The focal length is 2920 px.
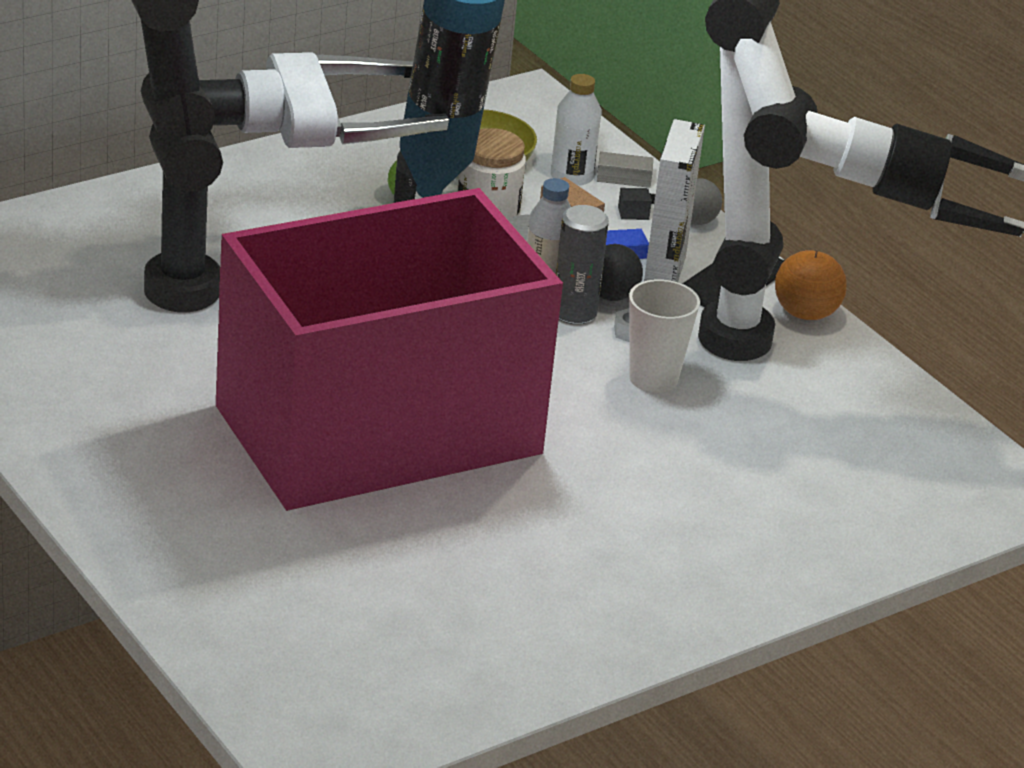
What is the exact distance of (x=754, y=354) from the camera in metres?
3.32

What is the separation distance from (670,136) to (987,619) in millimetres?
1179

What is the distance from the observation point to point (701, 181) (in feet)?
11.62

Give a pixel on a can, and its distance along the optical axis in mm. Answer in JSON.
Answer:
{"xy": [581, 262], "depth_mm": 3309}

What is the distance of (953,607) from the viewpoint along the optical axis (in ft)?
13.93

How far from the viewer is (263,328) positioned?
2.98m

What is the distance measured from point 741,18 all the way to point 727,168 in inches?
7.61

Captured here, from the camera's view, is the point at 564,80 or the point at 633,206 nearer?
the point at 633,206

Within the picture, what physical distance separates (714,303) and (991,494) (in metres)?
0.41

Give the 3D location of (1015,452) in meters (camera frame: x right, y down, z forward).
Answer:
(0.557, 0.076, 3.227)

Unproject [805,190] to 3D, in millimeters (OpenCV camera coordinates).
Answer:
(523, -345, 5196)

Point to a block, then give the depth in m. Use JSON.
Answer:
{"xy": [625, 169], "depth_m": 3.619}

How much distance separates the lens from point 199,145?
3.20 metres

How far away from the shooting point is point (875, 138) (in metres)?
3.11

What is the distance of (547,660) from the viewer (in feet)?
9.40

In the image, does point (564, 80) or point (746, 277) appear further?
point (564, 80)

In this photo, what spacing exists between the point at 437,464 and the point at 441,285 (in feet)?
0.74

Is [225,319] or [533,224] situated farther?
[533,224]

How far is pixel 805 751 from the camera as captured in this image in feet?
12.98
